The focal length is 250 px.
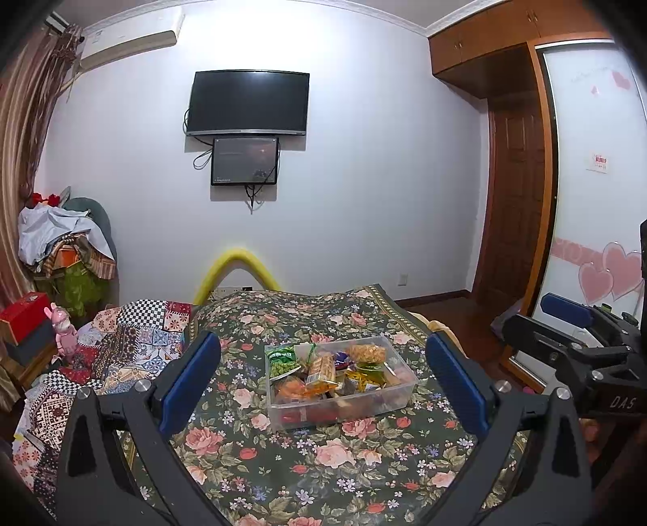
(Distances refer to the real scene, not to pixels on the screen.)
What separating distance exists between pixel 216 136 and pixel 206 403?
1361 millimetres

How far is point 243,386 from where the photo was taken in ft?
1.403

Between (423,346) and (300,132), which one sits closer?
(423,346)

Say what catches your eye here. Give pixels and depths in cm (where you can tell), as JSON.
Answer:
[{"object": "long biscuit pack", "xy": [321, 370], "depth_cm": 35.7}, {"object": "floral bedspread", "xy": [283, 465], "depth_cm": 26.5}, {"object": "clear plastic bin", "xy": [343, 409]}, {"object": "green pea packet", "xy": [282, 360], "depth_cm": 40.2}, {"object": "orange bag", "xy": [292, 388], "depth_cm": 35.2}]

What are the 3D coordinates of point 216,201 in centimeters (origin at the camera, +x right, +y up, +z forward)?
(-65.2, 36.4, 138.2)

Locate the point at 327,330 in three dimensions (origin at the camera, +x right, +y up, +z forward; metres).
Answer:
(0.008, -0.186, 0.649)

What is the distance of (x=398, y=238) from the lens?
1.829 metres

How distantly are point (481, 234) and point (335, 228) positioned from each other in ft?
4.766

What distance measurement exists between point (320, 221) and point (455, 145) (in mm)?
1373

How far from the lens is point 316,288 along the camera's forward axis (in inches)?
68.66

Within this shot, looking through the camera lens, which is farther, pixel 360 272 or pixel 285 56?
pixel 360 272

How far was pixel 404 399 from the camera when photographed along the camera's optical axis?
0.377 metres

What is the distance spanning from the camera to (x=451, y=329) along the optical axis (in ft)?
5.514

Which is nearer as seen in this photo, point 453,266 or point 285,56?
point 285,56

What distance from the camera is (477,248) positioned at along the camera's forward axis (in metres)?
2.059

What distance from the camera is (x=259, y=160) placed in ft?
4.315

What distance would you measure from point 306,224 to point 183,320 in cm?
97.5

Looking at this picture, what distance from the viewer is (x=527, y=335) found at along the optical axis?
0.094 meters
